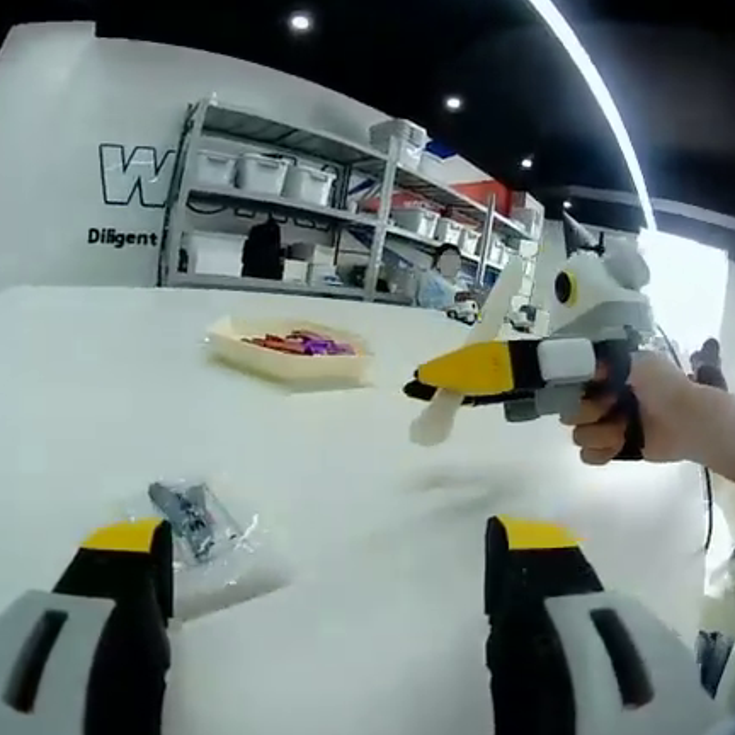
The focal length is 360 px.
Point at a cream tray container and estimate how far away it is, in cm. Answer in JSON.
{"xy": [290, 356], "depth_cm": 34.6}
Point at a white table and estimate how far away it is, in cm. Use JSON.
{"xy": [29, 433], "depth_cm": 18.2}
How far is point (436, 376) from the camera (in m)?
0.173
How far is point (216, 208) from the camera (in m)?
2.456
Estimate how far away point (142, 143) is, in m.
1.960
